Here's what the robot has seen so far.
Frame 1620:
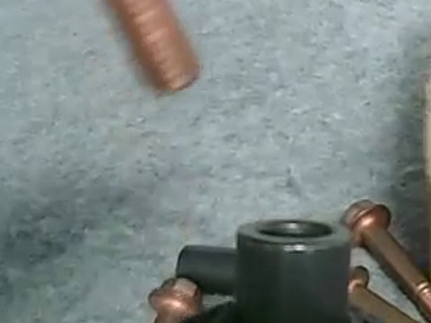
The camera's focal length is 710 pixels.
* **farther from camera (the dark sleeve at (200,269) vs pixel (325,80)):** Pixel (325,80).
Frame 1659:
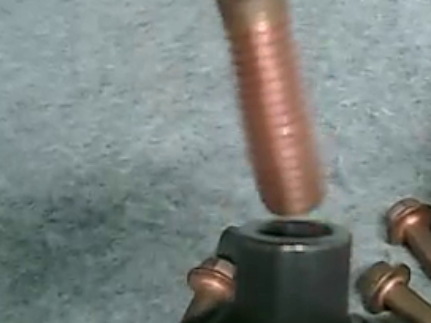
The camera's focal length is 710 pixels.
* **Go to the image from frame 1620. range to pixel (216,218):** 11.9 inches.
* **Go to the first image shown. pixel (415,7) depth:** 15.8 inches.
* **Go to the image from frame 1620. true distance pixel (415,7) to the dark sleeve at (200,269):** 8.8 inches.
